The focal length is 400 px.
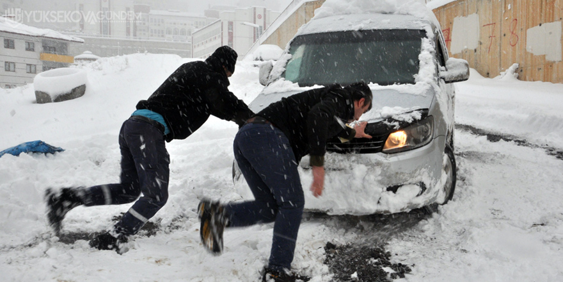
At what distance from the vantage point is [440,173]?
327 cm

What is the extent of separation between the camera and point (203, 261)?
2.92 meters

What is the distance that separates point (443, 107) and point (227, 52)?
79.1 inches

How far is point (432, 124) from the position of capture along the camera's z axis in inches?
126

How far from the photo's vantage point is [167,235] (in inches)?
138

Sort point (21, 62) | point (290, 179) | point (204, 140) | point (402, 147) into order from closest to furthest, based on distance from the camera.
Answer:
1. point (290, 179)
2. point (402, 147)
3. point (204, 140)
4. point (21, 62)

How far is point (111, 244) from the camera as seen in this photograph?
118 inches

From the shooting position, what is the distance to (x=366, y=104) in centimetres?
278

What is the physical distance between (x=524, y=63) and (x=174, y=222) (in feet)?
43.7

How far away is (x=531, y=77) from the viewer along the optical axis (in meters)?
12.7

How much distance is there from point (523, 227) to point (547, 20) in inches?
447

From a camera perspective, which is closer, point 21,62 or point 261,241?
point 261,241

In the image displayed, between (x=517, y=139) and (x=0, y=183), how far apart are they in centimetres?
761

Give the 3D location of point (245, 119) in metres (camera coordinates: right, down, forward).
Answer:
(-0.30, -0.18, 3.26)

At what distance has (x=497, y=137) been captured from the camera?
7336 mm

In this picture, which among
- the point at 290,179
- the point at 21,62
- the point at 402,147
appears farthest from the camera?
the point at 21,62

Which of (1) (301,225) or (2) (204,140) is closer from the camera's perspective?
(1) (301,225)

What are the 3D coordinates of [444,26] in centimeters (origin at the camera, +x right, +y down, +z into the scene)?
(756, -531, 1852)

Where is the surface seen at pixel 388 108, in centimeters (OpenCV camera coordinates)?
(86, -26, 320)

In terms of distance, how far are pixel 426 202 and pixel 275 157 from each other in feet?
4.60

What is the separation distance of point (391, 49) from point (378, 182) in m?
1.83

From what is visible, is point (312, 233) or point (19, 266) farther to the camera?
point (312, 233)

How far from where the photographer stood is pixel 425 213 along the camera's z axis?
3.67 metres
